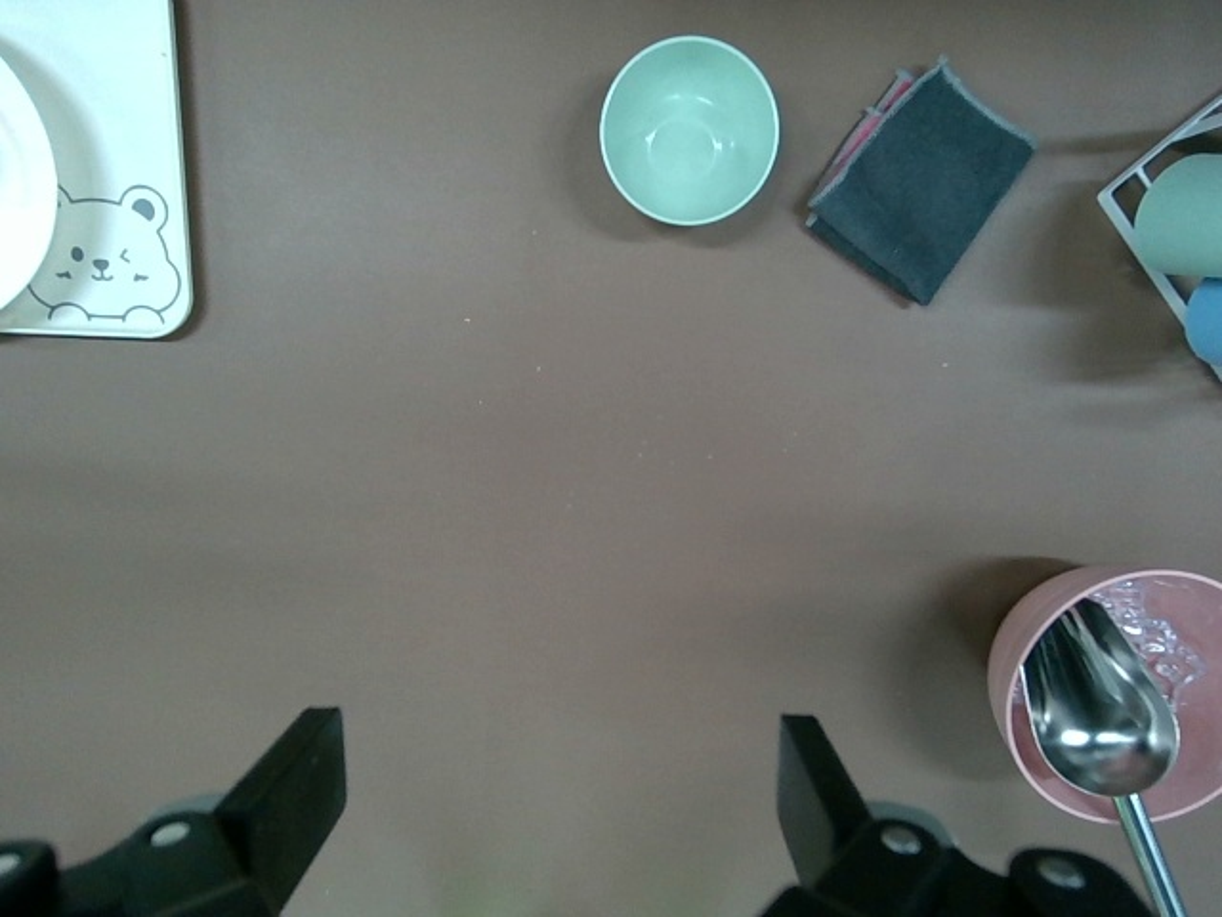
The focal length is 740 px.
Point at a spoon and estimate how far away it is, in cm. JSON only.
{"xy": [1104, 725], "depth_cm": 54.9}
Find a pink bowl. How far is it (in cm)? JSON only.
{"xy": [1186, 600], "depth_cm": 56.5}
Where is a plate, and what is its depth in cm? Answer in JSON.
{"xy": [35, 199], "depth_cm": 54.2}
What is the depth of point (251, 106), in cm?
53.8
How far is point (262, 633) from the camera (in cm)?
60.9
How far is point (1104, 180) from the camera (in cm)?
55.2
